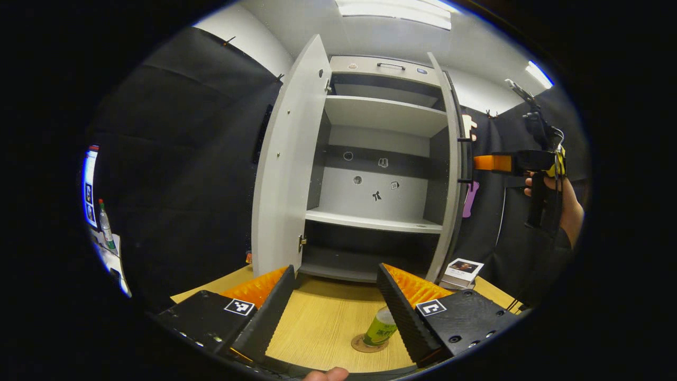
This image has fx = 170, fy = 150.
What's the camera depth reading for the spot at (311,251), in centimeters? A rough figure will do.
64
Quick one: depth of the cabinet seen at (381,159), in centimeters? A rough figure will do.
73
Estimate the camera's range to the spot at (347,269). I need it in centimeters. A rough figure will do.
52
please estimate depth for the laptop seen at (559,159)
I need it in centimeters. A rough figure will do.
laptop not visible
